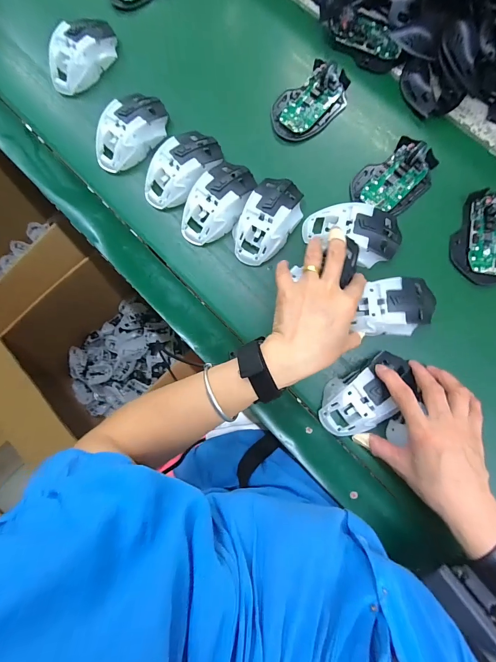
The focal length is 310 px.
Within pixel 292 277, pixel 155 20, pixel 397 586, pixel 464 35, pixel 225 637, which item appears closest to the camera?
pixel 225 637

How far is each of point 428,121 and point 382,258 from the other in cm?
20.7

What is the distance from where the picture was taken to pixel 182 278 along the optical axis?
404mm

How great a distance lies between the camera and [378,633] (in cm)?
17.8

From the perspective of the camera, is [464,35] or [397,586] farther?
[464,35]

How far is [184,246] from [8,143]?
296 mm

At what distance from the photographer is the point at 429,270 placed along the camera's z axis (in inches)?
15.19

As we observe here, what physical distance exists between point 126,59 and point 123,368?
0.80 meters

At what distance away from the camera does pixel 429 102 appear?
0.40m

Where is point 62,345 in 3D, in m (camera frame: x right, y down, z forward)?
(-0.606, 0.047, 1.010)

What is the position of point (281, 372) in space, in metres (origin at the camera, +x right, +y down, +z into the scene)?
(0.031, 0.038, 0.286)

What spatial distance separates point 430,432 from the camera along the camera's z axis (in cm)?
29.1

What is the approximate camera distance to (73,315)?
3.335 feet

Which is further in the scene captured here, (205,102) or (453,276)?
(205,102)

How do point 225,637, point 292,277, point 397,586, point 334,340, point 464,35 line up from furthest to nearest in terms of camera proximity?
point 464,35 → point 292,277 → point 334,340 → point 397,586 → point 225,637

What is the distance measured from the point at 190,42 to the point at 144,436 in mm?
579

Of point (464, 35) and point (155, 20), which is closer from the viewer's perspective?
point (464, 35)

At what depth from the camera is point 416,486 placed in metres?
0.30

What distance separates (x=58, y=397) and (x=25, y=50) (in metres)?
0.90

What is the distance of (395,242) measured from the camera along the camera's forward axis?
14.56 inches

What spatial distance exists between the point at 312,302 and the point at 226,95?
0.44 m

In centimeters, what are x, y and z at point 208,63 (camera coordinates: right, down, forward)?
(-6.3, -42.9, 49.5)

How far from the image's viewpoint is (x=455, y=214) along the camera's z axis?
38.6cm
